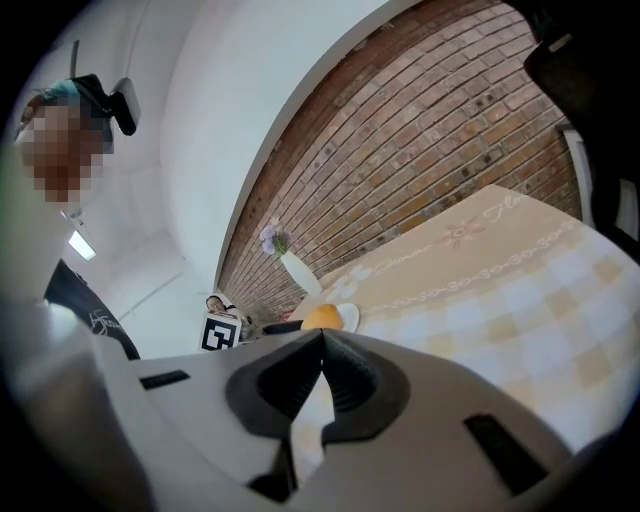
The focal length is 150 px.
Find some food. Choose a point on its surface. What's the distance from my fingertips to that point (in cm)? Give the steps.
Where the fingertips would meet: pixel (312, 326), depth ~ 10.7 cm
Food: pixel (325, 317), depth ~ 28.3 cm
Ahead = object depth - fingertip depth = 28.3 - 10.7 = 17.6 cm
Right of the fingertips ~ 1.4 cm
Down from the fingertips ~ 6.8 cm
Total distance = sqrt(ahead**2 + right**2 + down**2) = sqrt(17.6**2 + 1.4**2 + 6.8**2) = 18.9 cm
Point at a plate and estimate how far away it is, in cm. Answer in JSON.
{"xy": [350, 313], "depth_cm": 32.6}
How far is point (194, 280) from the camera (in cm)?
243.9
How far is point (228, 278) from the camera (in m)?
2.00
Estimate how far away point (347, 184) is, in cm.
64.1
